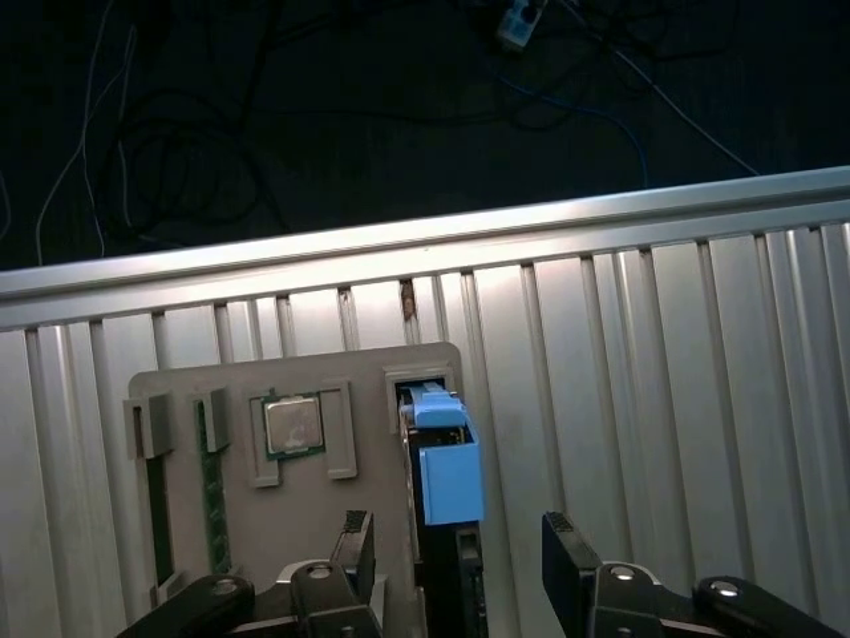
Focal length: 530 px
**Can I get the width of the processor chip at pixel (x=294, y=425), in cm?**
3.2 centimetres

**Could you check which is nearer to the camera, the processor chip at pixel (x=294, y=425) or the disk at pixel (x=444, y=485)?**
The disk

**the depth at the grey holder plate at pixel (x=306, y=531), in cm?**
32.5 centimetres

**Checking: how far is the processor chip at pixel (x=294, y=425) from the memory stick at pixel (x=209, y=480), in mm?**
57 millimetres

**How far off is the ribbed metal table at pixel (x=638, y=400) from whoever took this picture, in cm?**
34.5 centimetres

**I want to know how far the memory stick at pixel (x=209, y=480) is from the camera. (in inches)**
12.0 inches

